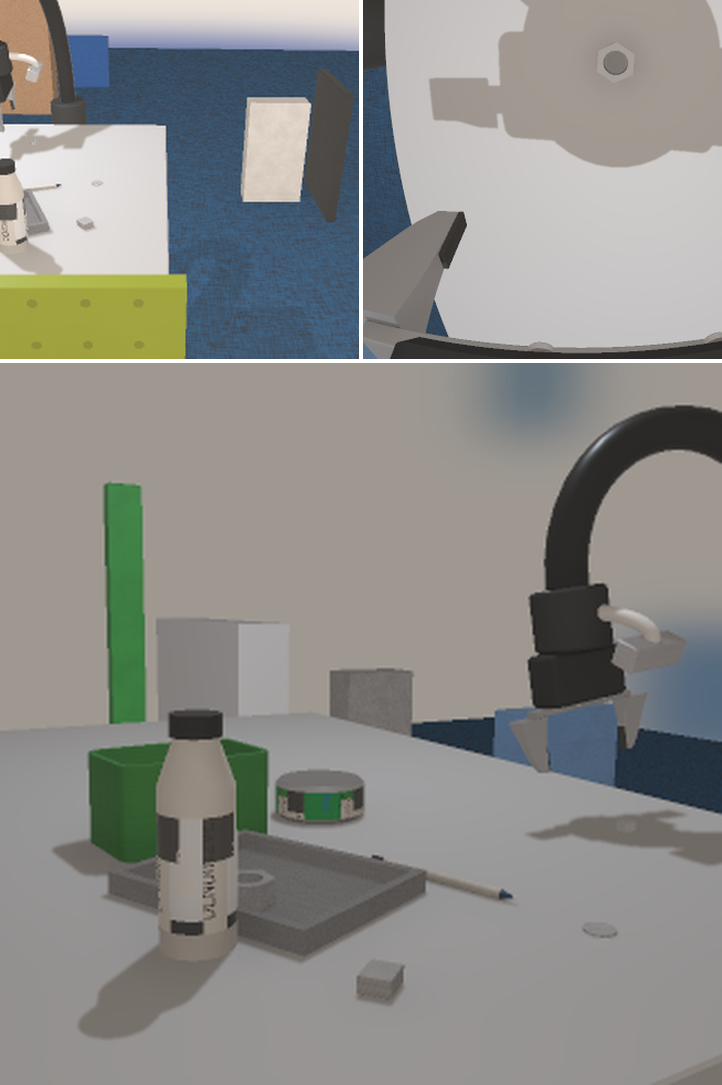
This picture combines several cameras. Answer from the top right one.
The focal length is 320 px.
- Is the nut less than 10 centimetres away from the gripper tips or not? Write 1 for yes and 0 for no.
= 1
